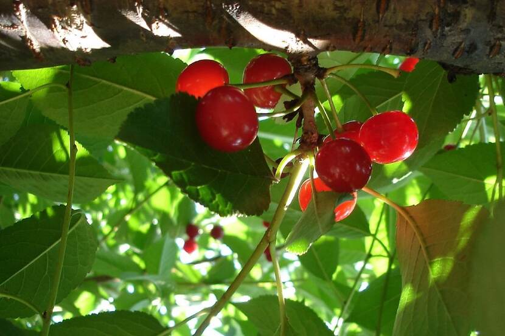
measured distance the cluster of cherries at (331, 157) to the green stem at (362, 66):
44 millimetres
the surface at (470, 197) vs the green stem at (362, 66) nearer:
the green stem at (362, 66)
closer: the surface at (313, 45) or the cherry stem at (496, 135):
the surface at (313, 45)
distance from camera to the red cherry at (227, 119):
219 millimetres
the cluster of cherries at (331, 157) depth (from camera):
231 millimetres
which farther the shaded leaf at (199, 158) or the green leaf at (103, 91):
the green leaf
the surface at (347, 25) distance to camera:
217 millimetres
